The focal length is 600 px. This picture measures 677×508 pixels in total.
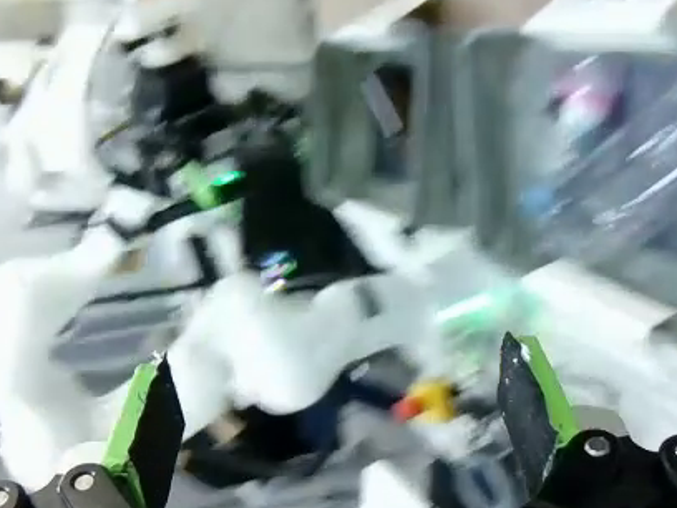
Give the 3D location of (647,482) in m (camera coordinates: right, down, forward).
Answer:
(0.055, 0.041, 0.093)

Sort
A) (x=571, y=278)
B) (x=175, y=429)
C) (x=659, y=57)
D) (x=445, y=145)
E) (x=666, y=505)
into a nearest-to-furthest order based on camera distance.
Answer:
(x=666, y=505) < (x=175, y=429) < (x=659, y=57) < (x=571, y=278) < (x=445, y=145)

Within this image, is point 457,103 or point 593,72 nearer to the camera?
point 593,72

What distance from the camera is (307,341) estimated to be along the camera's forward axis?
0.783 m

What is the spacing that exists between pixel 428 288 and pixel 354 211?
0.145 m

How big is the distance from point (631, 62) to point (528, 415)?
1.303 ft

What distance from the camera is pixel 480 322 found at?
685 mm

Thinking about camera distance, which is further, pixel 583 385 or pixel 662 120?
pixel 583 385

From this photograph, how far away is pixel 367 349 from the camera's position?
0.835 m

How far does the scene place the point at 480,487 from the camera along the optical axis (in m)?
0.687

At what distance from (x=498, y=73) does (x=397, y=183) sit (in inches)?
9.60

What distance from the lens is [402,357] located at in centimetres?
84.5

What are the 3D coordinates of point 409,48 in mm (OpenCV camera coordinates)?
(76, -218, 616)

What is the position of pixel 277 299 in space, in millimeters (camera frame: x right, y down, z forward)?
(-80, 61, 792)

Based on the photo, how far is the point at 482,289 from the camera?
2.220 ft

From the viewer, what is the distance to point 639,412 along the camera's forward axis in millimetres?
488

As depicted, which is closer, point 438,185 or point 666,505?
point 666,505

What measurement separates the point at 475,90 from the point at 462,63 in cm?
2.8

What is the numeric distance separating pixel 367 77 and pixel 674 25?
0.468 meters

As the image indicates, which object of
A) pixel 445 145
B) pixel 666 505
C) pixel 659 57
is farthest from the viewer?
pixel 445 145

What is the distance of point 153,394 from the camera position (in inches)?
5.08

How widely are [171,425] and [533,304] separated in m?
0.525

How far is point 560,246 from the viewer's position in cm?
52.2
